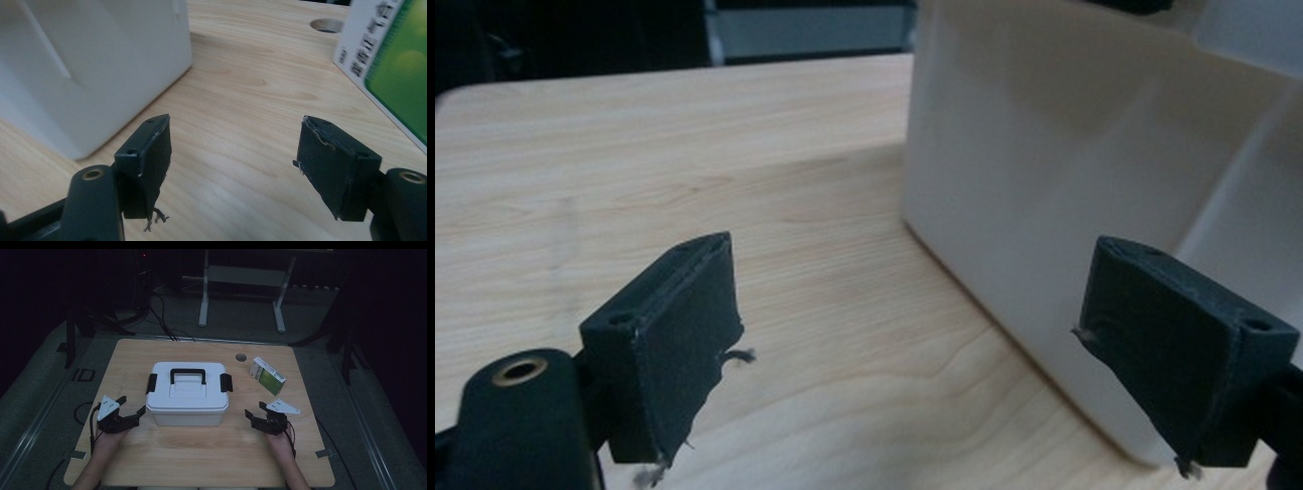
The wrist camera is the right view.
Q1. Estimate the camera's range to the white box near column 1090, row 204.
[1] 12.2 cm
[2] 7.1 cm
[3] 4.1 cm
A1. [1] 12.2 cm

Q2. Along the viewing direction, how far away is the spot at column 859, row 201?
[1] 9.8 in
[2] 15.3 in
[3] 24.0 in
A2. [1] 9.8 in

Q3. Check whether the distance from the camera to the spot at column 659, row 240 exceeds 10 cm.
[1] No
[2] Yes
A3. [2] Yes

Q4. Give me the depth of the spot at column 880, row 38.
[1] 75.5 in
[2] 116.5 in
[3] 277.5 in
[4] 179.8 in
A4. [1] 75.5 in

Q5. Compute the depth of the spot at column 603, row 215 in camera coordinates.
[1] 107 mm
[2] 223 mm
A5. [2] 223 mm

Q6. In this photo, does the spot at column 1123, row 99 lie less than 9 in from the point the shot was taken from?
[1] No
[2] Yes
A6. [2] Yes

